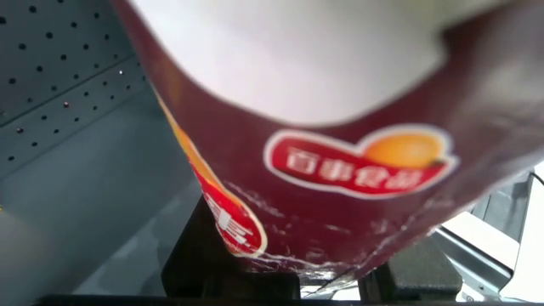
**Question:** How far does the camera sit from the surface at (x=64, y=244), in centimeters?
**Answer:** The surface at (x=64, y=244) is at a depth of 25.5 centimeters.

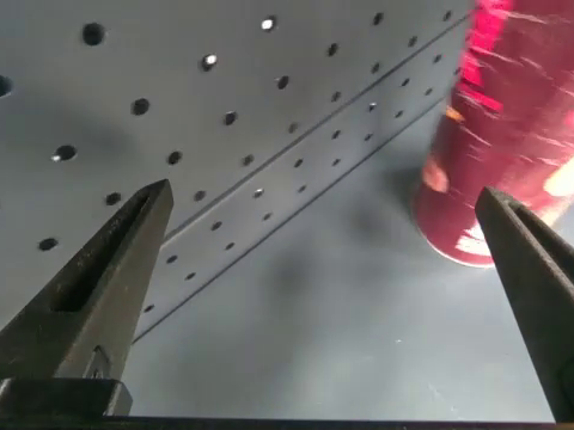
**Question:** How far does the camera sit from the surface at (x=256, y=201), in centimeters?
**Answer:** The surface at (x=256, y=201) is at a depth of 18.3 centimeters.

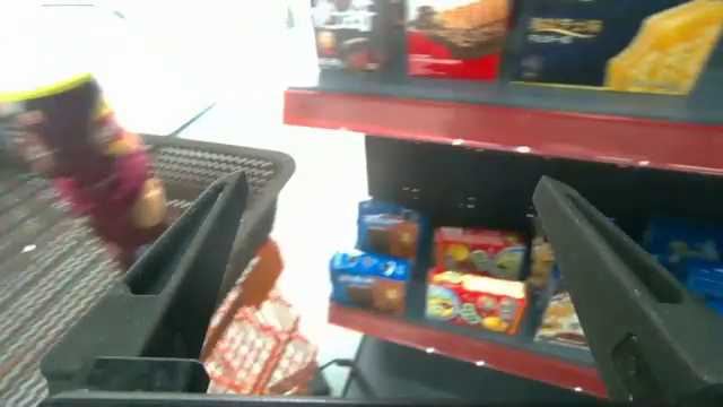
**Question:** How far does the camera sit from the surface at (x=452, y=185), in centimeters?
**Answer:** The surface at (x=452, y=185) is at a depth of 63.3 centimeters.

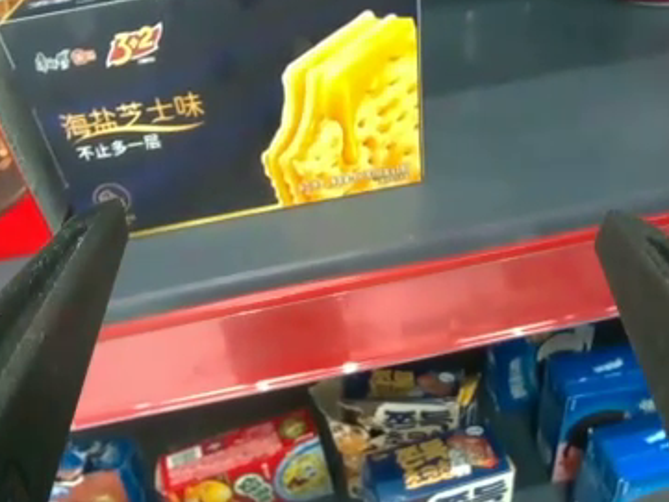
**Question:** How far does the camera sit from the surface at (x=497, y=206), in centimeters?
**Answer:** The surface at (x=497, y=206) is at a depth of 26.4 centimeters.

